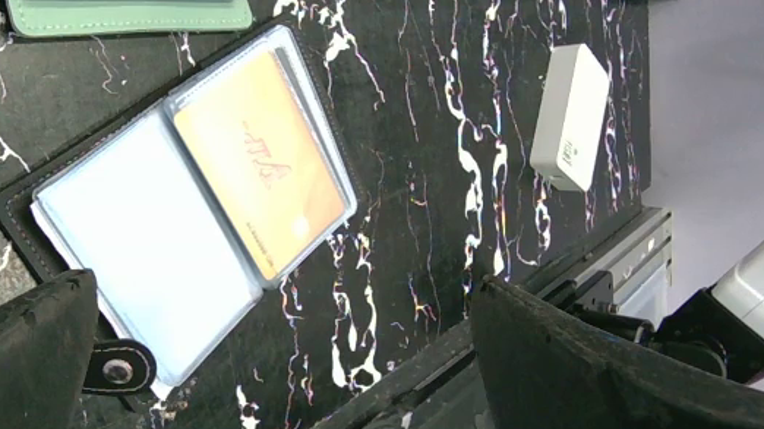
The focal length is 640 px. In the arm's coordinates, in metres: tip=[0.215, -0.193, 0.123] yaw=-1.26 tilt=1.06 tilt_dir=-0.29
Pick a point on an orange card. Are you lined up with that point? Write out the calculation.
Orange card: pixel (249, 139)
Where the gripper would land if lowered straight down: (80, 247)
Error right in the picture ~ 0.072 m
Error up in the picture ~ 0.040 m
Picture right, in the arm's axes = (cos(yaw), sin(yaw)) = (cos(-1.26), sin(-1.26)) = (0.306, -0.952)
Picture up, in the arm's axes = (-sin(yaw), cos(yaw)) = (0.952, 0.306)
Move = error right * picture right + error up * picture up = 0.072 * (0.306, -0.952) + 0.040 * (0.952, 0.306) = (0.060, -0.056) m
Target = tip + move = (0.215, -0.193) + (0.060, -0.056) = (0.275, -0.249) m
Length of the move = sqrt(0.060**2 + (-0.056)**2) = 0.082 m
Lined up (within 0.02 m)? 0.082 >= 0.02, so no
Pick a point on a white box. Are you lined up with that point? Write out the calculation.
White box: pixel (568, 123)
Where the gripper would land if lowered straight down: (80, 247)
Error right in the picture ~ 0.387 m
Error up in the picture ~ 0.061 m
Picture right, in the arm's axes = (cos(yaw), sin(yaw)) = (cos(-1.26), sin(-1.26)) = (0.306, -0.952)
Picture up, in the arm's axes = (-sin(yaw), cos(yaw)) = (0.952, 0.306)
Move = error right * picture right + error up * picture up = 0.387 * (0.306, -0.952) + 0.061 * (0.952, 0.306) = (0.176, -0.350) m
Target = tip + move = (0.215, -0.193) + (0.176, -0.350) = (0.391, -0.543) m
Length of the move = sqrt(0.176**2 + (-0.350)**2) = 0.392 m
Lined up (within 0.02 m)? 0.392 >= 0.02, so no
